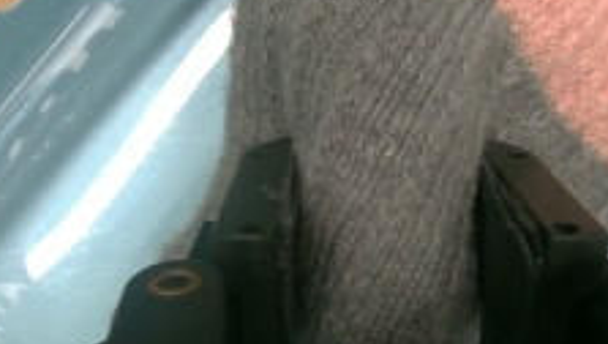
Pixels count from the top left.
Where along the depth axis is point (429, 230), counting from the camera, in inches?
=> 3.6 in
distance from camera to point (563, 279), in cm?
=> 7.4 cm
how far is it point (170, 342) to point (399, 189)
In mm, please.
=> 43 mm
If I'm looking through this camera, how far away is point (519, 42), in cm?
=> 10.2 cm
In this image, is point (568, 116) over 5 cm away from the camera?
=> yes
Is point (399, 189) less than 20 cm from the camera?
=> yes
